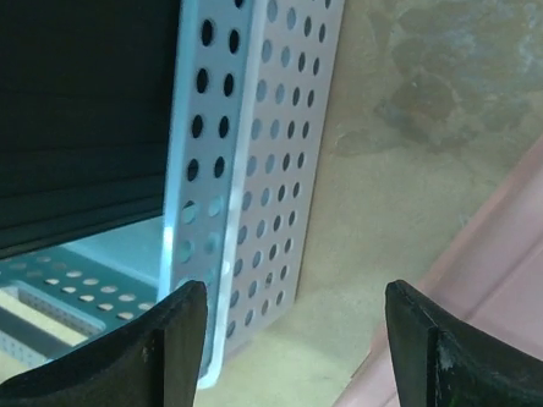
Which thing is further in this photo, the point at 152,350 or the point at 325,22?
the point at 325,22

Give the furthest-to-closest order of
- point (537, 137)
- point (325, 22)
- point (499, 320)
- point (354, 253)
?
1. point (354, 253)
2. point (325, 22)
3. point (537, 137)
4. point (499, 320)

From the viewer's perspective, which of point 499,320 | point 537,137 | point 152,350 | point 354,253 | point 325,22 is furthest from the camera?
point 354,253

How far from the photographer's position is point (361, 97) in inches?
9.55

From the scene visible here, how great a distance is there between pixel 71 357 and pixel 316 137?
0.180m

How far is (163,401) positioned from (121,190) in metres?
0.088

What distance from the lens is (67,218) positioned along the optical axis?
160 mm

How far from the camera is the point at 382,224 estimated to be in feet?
0.801

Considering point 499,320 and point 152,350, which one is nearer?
point 152,350

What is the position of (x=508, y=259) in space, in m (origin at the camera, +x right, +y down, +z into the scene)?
(0.070, 0.017, 0.138)

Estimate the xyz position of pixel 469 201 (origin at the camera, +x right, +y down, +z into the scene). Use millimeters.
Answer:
(93, -1, 221)

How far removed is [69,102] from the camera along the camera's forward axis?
129 mm

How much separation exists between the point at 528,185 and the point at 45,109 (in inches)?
5.18

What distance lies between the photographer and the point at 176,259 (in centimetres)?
16.4

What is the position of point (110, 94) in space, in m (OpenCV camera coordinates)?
(-0.045, -0.030, 0.139)

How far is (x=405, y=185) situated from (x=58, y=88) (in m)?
0.164

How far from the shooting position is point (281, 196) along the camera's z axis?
23.0 cm

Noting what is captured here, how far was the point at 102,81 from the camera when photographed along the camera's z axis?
0.443 feet

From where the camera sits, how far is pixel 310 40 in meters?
0.216

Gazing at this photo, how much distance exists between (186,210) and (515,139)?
0.146 m

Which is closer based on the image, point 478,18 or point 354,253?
point 478,18

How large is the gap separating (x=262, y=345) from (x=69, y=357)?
216 millimetres

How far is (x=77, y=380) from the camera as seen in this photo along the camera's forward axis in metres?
0.073
